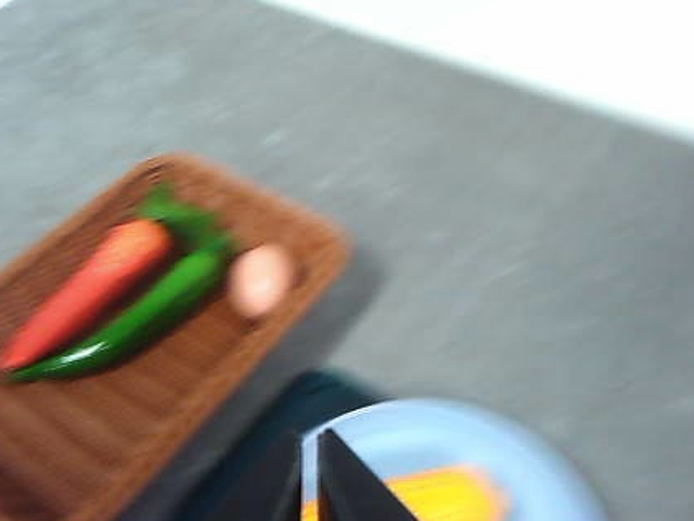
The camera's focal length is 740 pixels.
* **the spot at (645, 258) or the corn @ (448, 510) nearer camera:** The corn @ (448, 510).
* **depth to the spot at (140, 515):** 45 centimeters.
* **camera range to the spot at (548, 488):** 44 centimeters.
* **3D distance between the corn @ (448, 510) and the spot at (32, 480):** 26 centimeters.
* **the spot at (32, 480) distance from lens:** 45 centimeters.
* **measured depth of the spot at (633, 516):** 45 centimeters.
